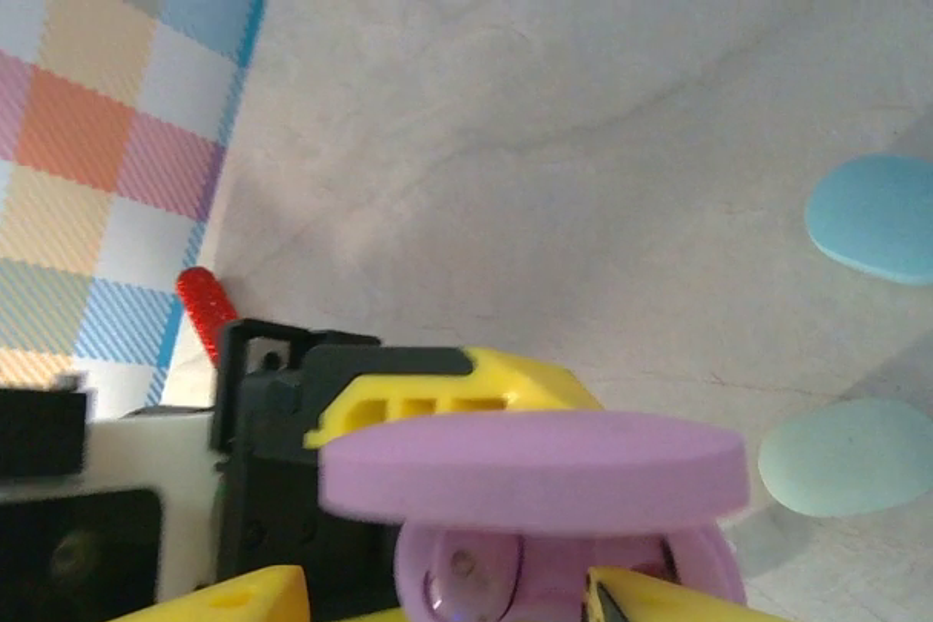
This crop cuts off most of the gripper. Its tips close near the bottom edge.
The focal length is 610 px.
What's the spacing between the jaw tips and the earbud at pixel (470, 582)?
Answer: roughly 0.016 metres
